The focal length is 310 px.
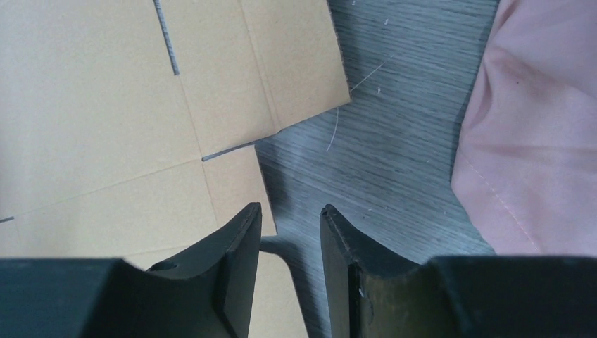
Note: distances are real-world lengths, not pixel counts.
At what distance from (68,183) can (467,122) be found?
0.316 m

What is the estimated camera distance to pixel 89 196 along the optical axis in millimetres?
264

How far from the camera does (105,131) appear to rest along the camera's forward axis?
245 millimetres

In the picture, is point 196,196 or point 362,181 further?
point 196,196

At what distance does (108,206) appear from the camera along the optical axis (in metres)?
0.257

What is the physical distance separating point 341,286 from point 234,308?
0.096ft

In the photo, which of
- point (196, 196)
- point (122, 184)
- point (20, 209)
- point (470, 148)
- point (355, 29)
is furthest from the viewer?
point (20, 209)

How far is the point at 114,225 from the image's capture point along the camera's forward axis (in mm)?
258

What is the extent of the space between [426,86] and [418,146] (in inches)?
1.23

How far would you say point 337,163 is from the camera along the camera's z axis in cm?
17.9

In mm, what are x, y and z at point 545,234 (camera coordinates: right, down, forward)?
(118, 29, 142)

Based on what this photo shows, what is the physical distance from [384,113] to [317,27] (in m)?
0.061

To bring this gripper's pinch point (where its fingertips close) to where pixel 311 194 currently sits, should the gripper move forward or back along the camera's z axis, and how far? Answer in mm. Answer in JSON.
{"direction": "forward", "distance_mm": 39}

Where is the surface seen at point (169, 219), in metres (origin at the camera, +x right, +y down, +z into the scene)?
(-0.096, 0.036, 0.232)

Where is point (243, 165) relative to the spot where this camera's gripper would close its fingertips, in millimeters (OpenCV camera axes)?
(-30, -23, 48)

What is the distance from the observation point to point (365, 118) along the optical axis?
0.555ft

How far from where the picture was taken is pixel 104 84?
9.39 inches

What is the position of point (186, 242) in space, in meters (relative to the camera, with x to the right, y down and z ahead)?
(-0.082, 0.053, 0.230)

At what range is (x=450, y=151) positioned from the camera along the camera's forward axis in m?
0.156

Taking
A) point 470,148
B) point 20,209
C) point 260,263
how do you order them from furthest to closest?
1. point 20,209
2. point 260,263
3. point 470,148

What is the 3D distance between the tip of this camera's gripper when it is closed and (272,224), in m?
0.046

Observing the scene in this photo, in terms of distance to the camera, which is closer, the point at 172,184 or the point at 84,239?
the point at 172,184

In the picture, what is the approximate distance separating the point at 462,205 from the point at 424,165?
27 mm

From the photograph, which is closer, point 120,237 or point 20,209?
point 120,237

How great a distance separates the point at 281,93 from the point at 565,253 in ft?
0.540

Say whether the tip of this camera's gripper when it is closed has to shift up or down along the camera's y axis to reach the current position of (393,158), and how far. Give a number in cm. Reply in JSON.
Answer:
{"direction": "up", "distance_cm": 2.6}

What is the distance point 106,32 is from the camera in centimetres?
22.9
